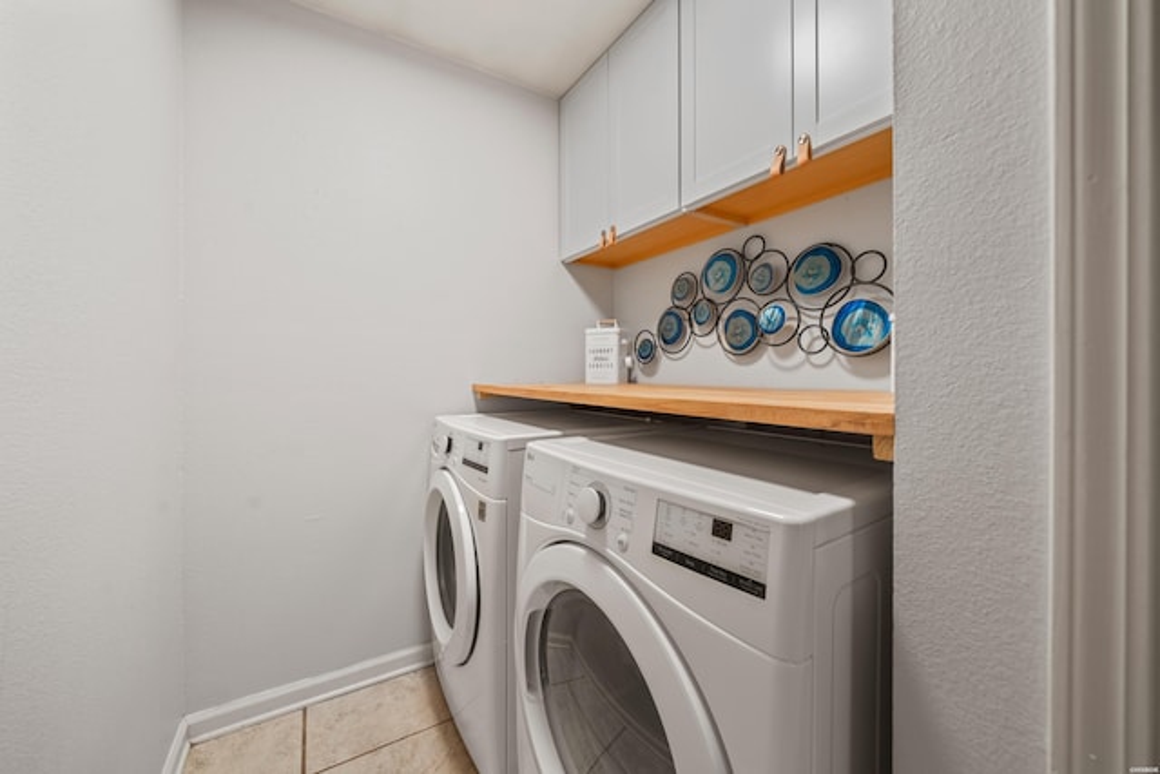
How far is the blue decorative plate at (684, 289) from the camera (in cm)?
170.2
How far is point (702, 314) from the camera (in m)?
1.626
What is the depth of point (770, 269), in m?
1.413
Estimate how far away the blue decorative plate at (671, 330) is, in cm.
174.7
